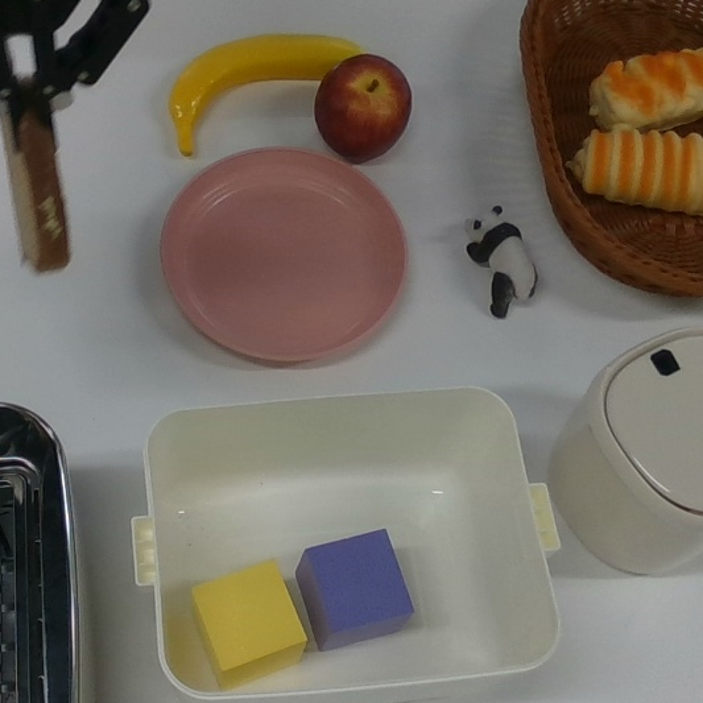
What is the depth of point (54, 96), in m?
0.60
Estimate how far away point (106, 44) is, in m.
0.57
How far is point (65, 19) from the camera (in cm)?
56.2
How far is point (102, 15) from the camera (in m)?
0.57
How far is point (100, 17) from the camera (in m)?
0.57
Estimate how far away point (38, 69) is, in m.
0.58
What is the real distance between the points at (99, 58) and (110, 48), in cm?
0.8
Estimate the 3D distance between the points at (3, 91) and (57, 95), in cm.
2.9
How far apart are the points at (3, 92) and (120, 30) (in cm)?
6.8
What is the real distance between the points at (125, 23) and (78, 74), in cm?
3.8
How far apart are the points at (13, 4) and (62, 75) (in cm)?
5.0
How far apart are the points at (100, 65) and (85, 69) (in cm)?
0.8
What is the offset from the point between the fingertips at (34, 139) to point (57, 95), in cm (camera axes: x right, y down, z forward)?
1.6, -1.6, -3.0
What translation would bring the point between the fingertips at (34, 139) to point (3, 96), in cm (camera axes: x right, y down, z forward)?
-1.0, -1.3, -4.0
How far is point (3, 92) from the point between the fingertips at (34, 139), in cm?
4.7
